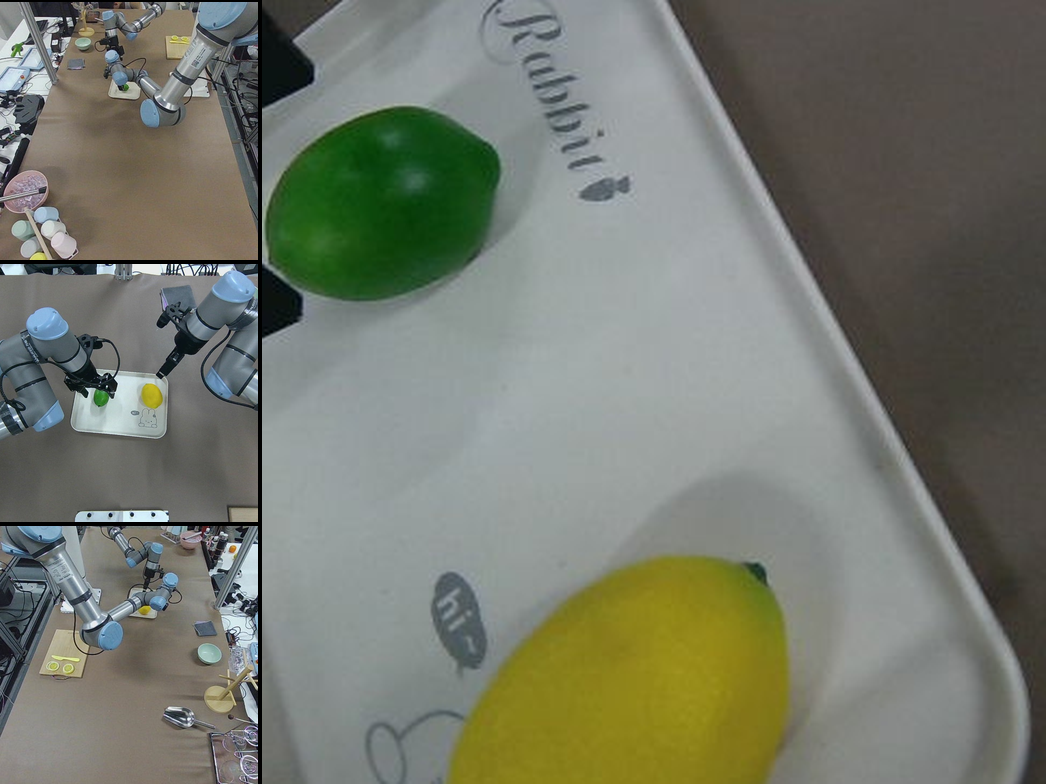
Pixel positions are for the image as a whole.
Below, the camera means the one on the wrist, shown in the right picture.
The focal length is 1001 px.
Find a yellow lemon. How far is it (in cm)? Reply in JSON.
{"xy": [624, 689], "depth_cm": 21.6}
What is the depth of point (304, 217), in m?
0.284
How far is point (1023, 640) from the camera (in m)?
0.236
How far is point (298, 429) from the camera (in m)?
0.330
